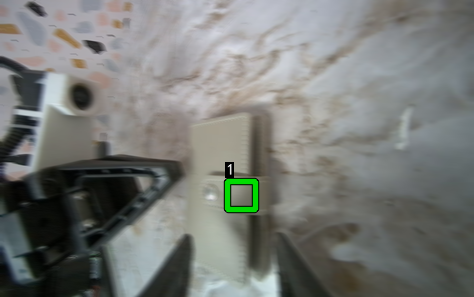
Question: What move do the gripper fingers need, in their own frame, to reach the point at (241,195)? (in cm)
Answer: Right by 0.6 cm, then up by 1.6 cm, then forward by 1.8 cm

